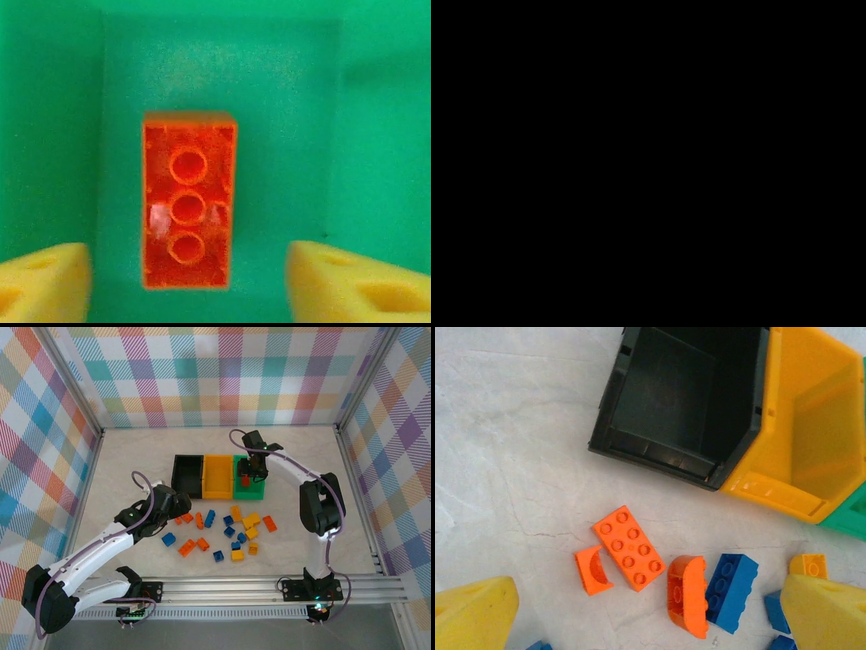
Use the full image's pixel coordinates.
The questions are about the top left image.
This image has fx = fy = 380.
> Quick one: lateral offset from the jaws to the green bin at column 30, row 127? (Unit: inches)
I'd say 1.7in to the left.
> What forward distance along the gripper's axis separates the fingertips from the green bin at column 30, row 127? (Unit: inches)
1.1in.
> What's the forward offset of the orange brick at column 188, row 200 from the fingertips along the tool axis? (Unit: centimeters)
2.8cm ahead.
